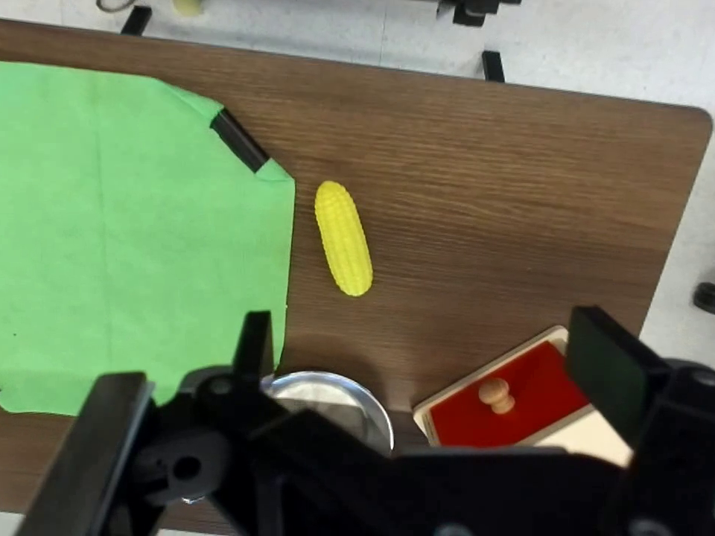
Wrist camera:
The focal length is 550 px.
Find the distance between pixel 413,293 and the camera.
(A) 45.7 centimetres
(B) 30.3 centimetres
(A) 45.7 centimetres
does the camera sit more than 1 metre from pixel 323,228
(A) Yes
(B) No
(B) No
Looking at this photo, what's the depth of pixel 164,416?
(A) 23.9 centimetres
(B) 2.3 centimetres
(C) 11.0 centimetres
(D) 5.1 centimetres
(C) 11.0 centimetres
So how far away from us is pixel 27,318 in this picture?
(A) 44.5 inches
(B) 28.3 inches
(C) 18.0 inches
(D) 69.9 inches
(C) 18.0 inches
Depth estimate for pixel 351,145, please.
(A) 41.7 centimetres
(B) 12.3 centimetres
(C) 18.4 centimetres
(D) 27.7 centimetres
(A) 41.7 centimetres
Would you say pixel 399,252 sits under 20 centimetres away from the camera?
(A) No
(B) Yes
(A) No
